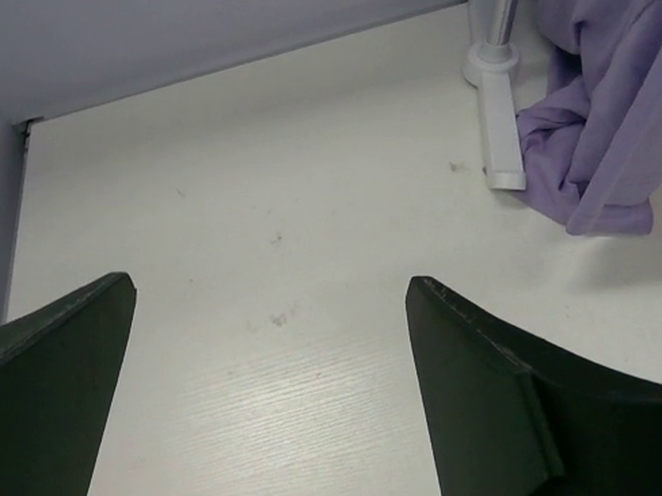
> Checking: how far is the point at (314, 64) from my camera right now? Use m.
approx. 0.660 meters
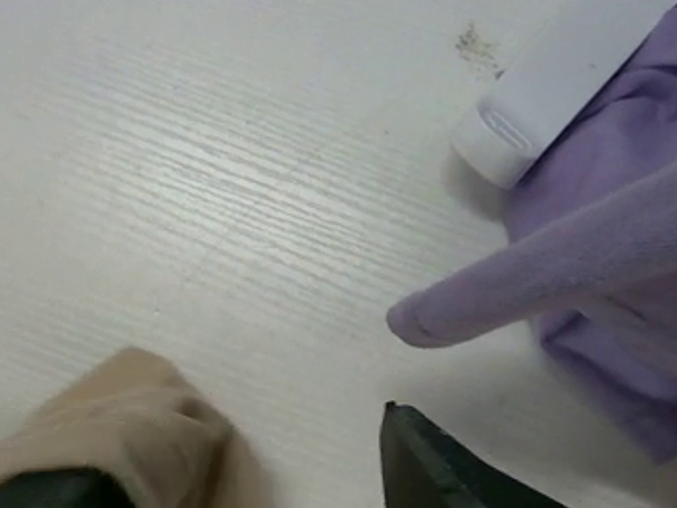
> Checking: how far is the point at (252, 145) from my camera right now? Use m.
approx. 0.301 meters
